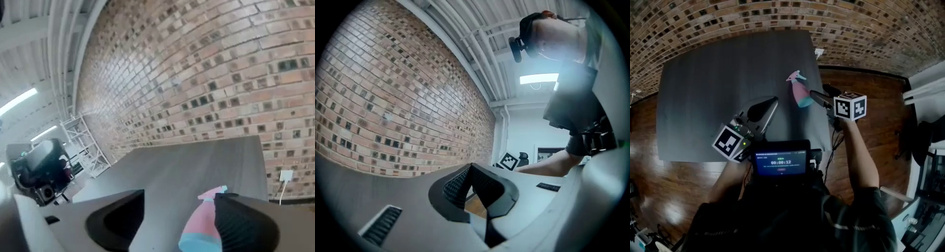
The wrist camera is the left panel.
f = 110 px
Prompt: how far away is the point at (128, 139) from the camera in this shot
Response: Around 152.4 centimeters.

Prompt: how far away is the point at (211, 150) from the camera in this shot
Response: Around 48.9 centimeters.

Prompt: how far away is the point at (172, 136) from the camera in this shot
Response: Around 91.7 centimeters.

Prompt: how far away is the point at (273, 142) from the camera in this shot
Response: Around 38.9 centimeters.

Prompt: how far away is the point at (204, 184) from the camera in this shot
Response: Around 32.0 centimeters.

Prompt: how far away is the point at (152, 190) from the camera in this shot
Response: Around 42.6 centimeters.

